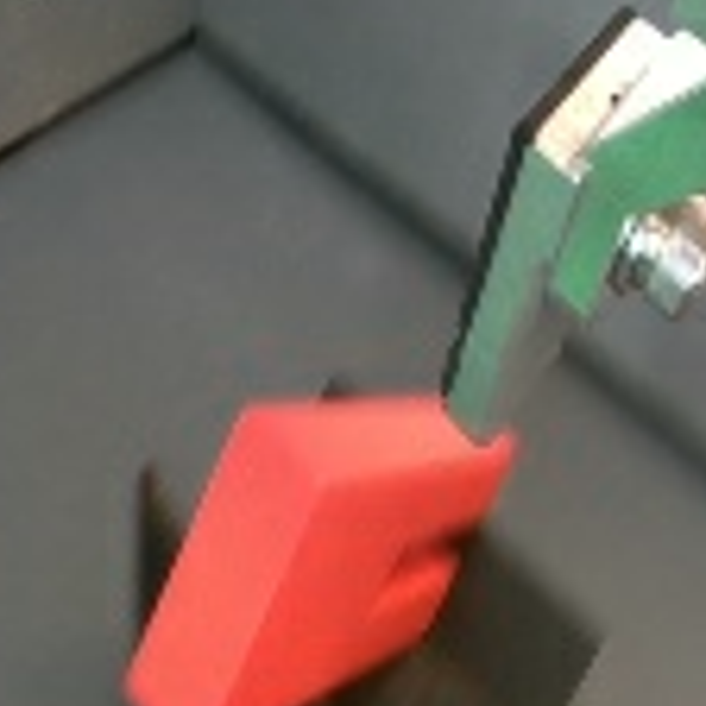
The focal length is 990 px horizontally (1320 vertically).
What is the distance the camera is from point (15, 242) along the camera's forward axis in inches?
17.79

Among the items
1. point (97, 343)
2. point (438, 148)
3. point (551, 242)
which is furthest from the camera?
point (438, 148)

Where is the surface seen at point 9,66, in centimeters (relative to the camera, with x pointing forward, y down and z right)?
(47.8, -10.9, -17.4)

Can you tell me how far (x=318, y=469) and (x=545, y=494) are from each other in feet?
0.735

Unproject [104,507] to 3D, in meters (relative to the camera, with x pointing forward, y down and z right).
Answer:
(0.381, 0.046, -0.098)

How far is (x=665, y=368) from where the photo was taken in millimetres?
454

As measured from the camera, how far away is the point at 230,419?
0.417 meters

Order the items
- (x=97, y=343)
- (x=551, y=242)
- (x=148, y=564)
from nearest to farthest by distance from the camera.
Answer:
(x=551, y=242) → (x=148, y=564) → (x=97, y=343)

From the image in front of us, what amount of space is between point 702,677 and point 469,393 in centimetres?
29.9

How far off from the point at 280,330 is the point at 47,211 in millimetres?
125

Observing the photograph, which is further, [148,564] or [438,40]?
[438,40]

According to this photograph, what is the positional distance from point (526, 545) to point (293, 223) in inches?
6.56

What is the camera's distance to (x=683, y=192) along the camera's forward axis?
0.103 metres

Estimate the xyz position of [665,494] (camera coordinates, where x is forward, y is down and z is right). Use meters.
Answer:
(0.440, 0.044, 0.128)

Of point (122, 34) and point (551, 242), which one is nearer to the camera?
point (551, 242)

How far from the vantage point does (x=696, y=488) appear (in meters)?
0.445

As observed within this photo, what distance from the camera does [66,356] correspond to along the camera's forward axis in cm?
41.9

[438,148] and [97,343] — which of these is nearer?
[97,343]

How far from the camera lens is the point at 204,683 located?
9.08 inches

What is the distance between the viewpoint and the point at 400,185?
19.82 inches

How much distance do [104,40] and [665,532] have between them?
328 mm

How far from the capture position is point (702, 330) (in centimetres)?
45.1

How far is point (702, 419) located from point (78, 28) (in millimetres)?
332
